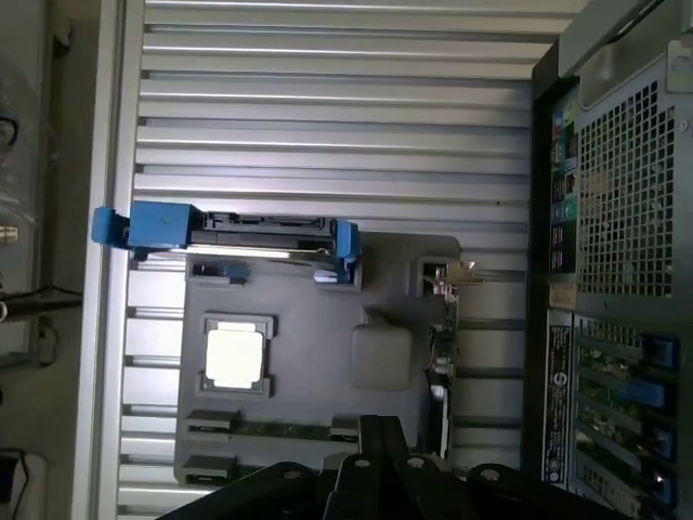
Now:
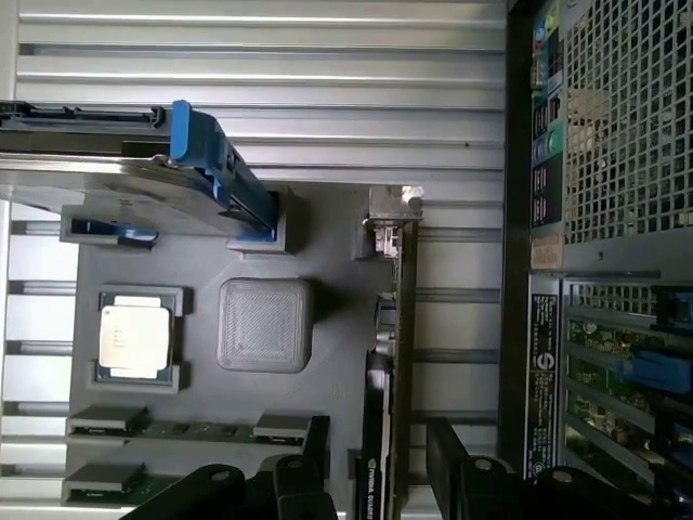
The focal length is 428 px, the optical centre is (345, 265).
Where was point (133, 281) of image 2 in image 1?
[232, 310]
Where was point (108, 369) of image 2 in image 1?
[212, 381]
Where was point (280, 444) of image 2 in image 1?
[350, 442]
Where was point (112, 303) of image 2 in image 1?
[216, 328]
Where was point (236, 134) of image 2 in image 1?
[312, 191]
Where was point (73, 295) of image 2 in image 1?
[179, 319]
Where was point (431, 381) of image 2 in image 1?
[467, 393]
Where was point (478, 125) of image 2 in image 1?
[507, 186]
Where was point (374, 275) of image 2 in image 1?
[426, 308]
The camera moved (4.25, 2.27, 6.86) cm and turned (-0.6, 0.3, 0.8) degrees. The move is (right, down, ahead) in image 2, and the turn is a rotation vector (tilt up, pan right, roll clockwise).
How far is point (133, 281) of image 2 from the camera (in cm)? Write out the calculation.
Match in image 1: (232, 310)
Lens distortion: small
Corrected for the turn = (232, 310) rotated by (0.6, -0.3, -0.8) degrees = (230, 307)
Shift in x = 230 - 133 = 97 px
Pixels from centre = 230 - 345 = -115 px
Depth = (focal length * move right - pixels from centre * move ahead) / shift = (428 * 4.25 - (-115) * 6.86) / 97 = (1819 - (-788.9)) / 97 = 2607.9 / 97 = 26.9 cm
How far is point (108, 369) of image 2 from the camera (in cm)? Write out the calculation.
Match in image 1: (212, 381)
Lens distortion: small
Corrected for the turn = (212, 381) rotated by (0.6, -0.3, -0.8) degrees = (212, 378)
Shift in x = 212 - 108 = 104 px
Pixels from centre = 212 - 345 = -133 px
Depth = (focal length * move right - pixels from centre * move ahead) / shift = (428 * 4.25 - (-133) * 6.86) / 104 = (1819 - (-912.38)) / 104 = 2731.38 / 104 = 26.3 cm
